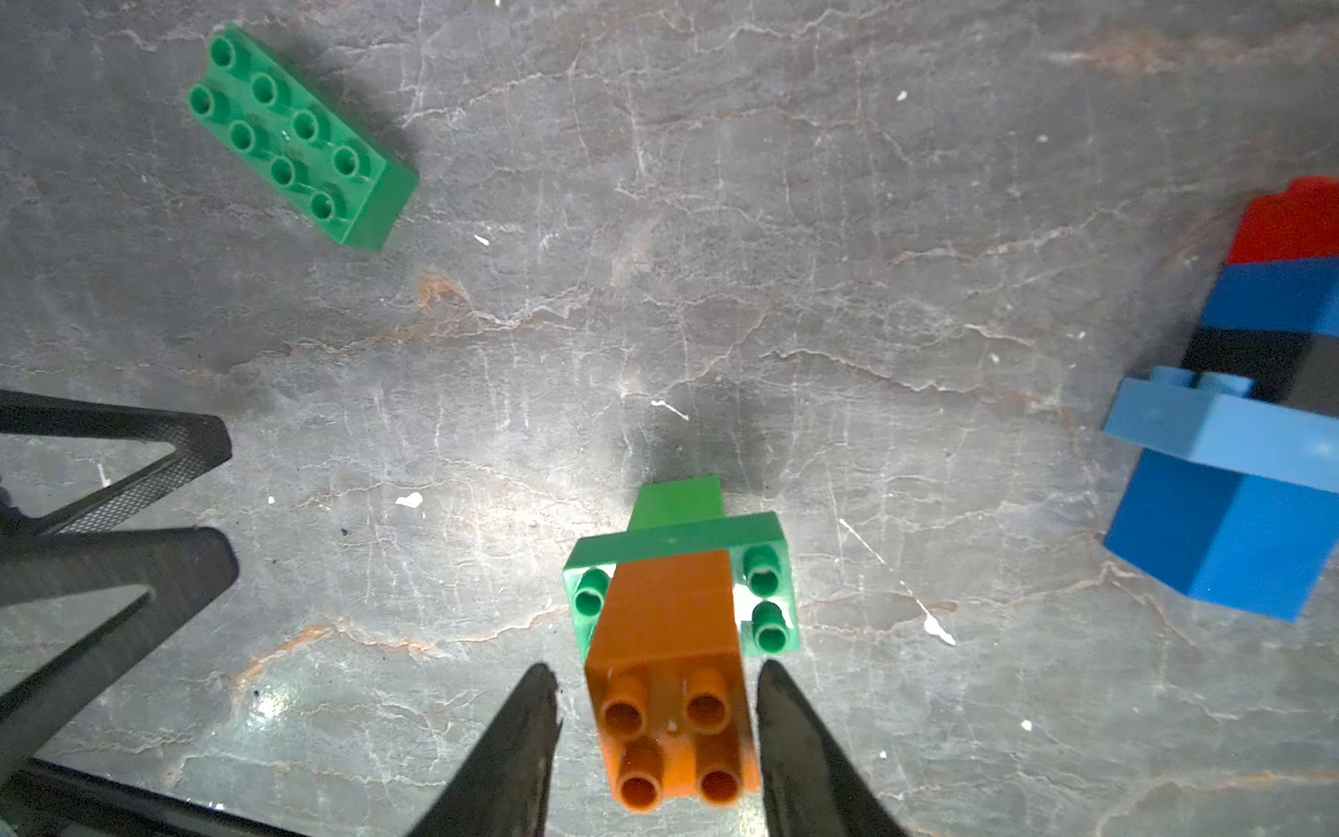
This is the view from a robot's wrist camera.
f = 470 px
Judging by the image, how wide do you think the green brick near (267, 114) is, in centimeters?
3.2 cm
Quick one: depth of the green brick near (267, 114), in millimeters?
153 mm
